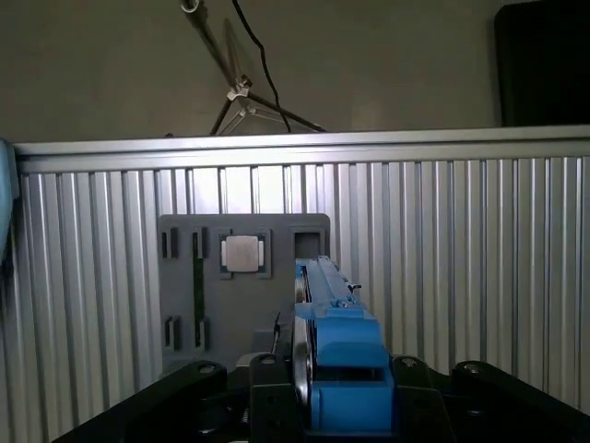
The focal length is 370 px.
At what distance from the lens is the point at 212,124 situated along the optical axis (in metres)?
1.23

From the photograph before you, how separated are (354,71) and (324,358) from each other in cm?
125.6

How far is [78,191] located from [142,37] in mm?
1033

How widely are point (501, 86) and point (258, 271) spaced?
3.830 ft

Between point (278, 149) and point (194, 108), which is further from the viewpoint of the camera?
point (194, 108)

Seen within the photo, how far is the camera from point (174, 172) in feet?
1.45

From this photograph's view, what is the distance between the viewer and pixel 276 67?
122.0 cm

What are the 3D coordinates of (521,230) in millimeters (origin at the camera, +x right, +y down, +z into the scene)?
(279, 4, 445)

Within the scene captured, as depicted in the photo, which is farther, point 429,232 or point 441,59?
point 441,59

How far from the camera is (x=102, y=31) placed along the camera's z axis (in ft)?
4.07

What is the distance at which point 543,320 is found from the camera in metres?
0.45

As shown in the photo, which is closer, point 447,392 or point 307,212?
point 447,392

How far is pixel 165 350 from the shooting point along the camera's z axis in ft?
1.38

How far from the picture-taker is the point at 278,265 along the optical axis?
1.426ft

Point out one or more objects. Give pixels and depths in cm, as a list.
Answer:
- disk (336, 346): 11.4 cm

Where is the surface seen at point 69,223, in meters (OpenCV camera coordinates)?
(-0.276, -0.004, 0.444)

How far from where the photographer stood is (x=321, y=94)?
1.22 metres

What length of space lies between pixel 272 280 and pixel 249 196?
0.341ft
